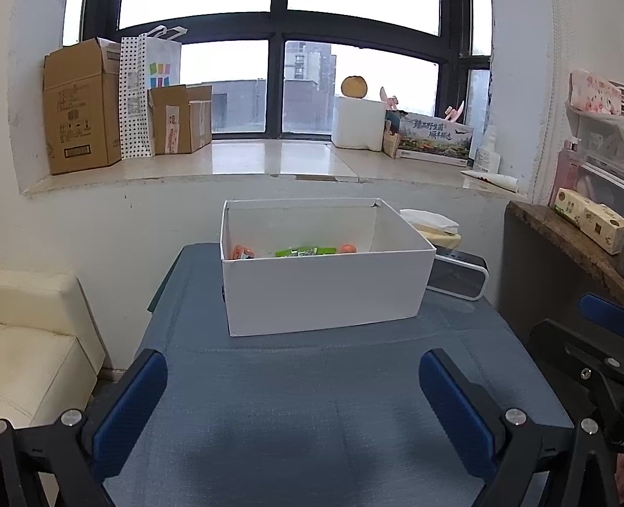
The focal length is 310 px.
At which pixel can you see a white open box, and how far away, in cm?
(325, 290), 38.9 cm

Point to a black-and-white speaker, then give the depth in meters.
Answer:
(458, 273), 0.495 meters

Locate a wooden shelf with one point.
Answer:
[565, 236]

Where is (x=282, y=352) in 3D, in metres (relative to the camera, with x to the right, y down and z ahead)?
(-0.037, 0.127, 0.381)

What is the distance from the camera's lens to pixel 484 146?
87.8 centimetres

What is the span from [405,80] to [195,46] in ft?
2.801

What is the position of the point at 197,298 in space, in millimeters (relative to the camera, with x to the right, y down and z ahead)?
(-183, 72, 463)

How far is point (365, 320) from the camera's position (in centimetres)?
43.5

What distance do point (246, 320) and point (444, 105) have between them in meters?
1.212

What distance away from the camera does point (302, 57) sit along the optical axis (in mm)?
1013

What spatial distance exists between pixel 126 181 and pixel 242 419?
22.88 inches

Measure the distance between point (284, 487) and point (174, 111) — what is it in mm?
920

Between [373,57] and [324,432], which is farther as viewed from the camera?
[373,57]

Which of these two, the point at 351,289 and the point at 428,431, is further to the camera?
the point at 351,289

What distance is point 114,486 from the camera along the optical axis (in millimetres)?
183

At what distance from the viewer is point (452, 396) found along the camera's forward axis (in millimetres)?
83

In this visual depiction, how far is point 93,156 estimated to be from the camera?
69.3 centimetres

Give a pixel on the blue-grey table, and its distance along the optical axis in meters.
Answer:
[301, 415], 0.299 meters

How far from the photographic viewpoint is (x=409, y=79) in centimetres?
109.5

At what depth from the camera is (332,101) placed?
1118mm

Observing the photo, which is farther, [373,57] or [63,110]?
[373,57]
